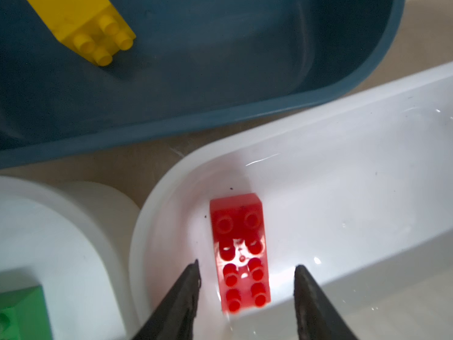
Prompt: Scanning the photo from the right edge inward, does the green lego @ <8, 323> show up earlier than the red lego @ <235, 211>?
Response: no

Prompt: Measuring each object's horizontal distance from the right edge of the image, which is closer, the red lego @ <235, 211> or the green lego @ <8, 323>?
Response: the red lego

Prompt: To put the yellow lego @ <75, 10> dead centre, is aiming the camera a bit more to the left the correct fix?
Response: yes

Prompt: Viewed upside down, would the yellow lego @ <75, 10> look lower in the photo than the red lego @ <235, 211>?
Response: yes

Prompt: Which side edge of the image is the yellow lego @ <75, 10> not close to, left or right?
Response: right

